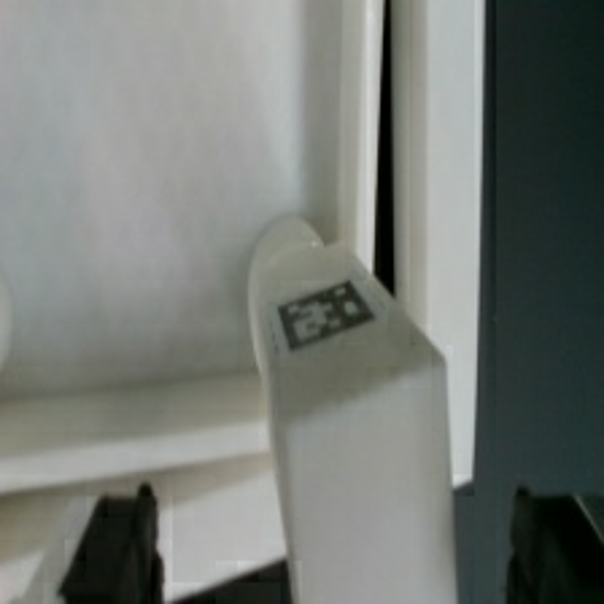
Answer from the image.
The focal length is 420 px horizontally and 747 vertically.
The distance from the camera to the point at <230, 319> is 0.16 m.
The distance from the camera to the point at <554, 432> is 0.21 m.
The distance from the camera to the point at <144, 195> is 0.15 m.
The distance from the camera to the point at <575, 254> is 0.19 m.
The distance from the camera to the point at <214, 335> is 0.16 m.
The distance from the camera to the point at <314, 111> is 0.16 m.
